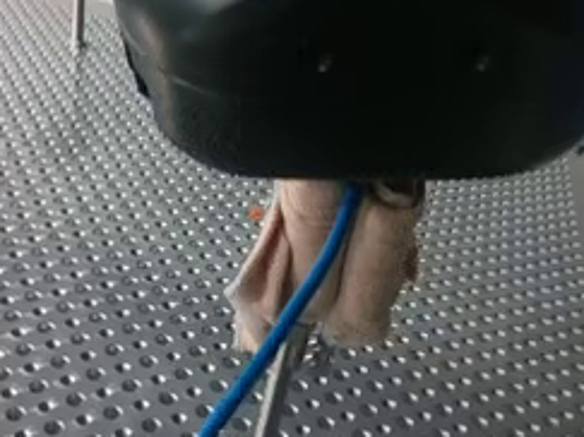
How far does point (109, 262) lie from the point of view of this shot?
A) 65 cm B) 46 cm
B
How far off is point (147, 250) from whoever took this picture?
A) 48 cm B) 81 cm
A
What distance is point (121, 387) from the camera at?
A) 102 cm B) 37 cm C) 62 cm
B
how far away is point (1, 342) from the camera in this shot
A) 96 cm B) 61 cm C) 38 cm D) 24 cm
C
camera distance: point (426, 217) less than point (469, 363)?
A) No B) Yes
A
